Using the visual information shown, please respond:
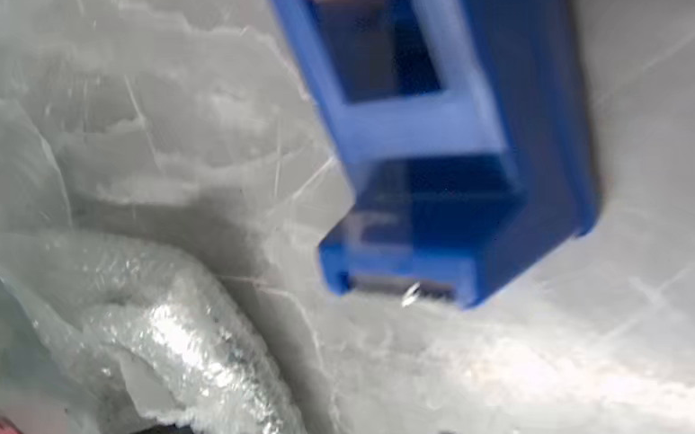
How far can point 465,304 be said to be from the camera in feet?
0.439

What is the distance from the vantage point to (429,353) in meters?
0.230

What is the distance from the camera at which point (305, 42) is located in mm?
142

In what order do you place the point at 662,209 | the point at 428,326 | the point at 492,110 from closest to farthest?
the point at 492,110, the point at 662,209, the point at 428,326

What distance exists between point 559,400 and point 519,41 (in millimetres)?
118

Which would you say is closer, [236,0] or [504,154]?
[504,154]

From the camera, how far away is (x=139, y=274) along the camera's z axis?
0.282m

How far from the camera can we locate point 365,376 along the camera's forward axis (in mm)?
250

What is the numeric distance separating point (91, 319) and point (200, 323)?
7.2cm

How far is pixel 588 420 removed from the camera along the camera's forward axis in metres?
0.205

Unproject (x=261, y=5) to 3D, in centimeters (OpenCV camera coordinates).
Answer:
(-3.3, -7.6, 22.3)

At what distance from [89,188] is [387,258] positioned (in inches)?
9.37

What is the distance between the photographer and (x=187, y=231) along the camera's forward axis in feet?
0.936

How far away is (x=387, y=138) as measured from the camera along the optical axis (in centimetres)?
14.8

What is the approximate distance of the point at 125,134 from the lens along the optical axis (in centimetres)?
29.1

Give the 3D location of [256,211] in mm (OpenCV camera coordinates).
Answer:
(-39, -3, 256)

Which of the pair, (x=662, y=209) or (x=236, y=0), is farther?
(x=236, y=0)

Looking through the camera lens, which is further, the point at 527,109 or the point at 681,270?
the point at 681,270

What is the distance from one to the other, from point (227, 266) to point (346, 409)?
0.076 meters

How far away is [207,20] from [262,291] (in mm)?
111

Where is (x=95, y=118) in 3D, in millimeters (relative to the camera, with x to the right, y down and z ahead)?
(-131, -49, 301)

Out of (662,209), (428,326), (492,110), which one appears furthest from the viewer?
(428,326)

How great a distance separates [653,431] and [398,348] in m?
0.083
